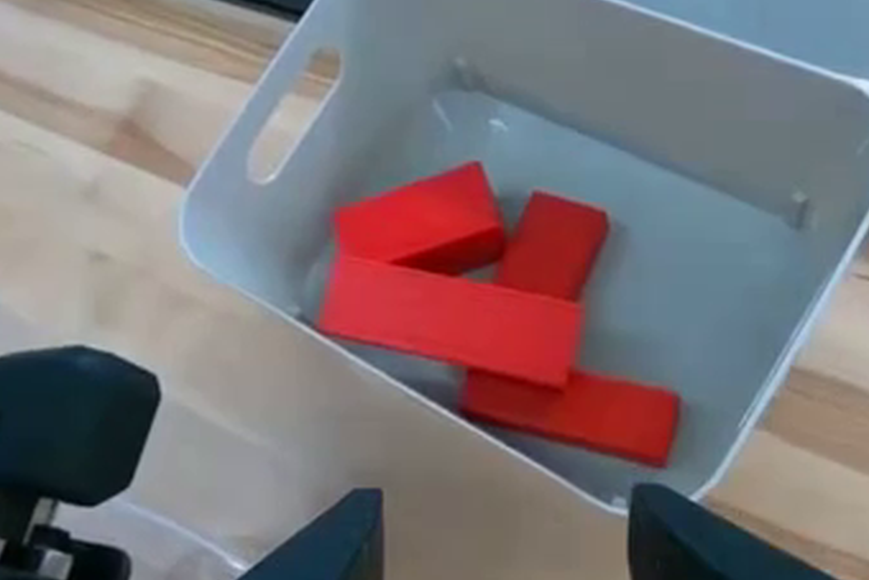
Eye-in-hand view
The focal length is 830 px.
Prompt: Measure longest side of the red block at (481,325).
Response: 9.1 cm.

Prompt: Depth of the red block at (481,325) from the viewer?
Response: 29.0 cm.

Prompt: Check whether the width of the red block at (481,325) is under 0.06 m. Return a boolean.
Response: True

